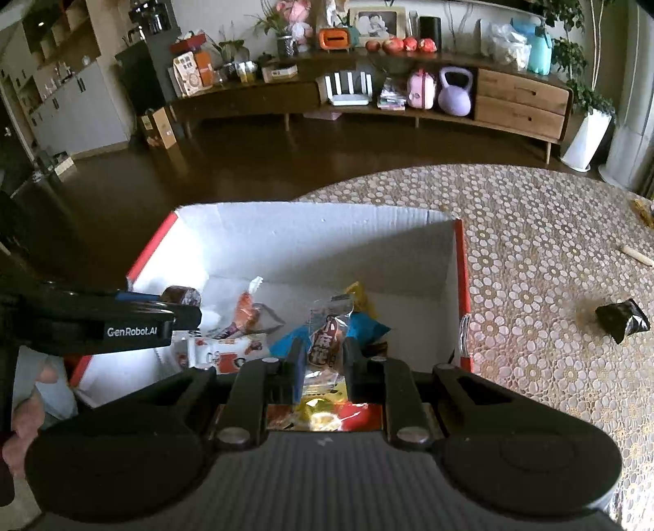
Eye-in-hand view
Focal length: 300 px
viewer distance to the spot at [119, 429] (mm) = 50
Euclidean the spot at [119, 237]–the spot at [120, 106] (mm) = 1562
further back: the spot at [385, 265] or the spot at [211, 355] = spot at [385, 265]
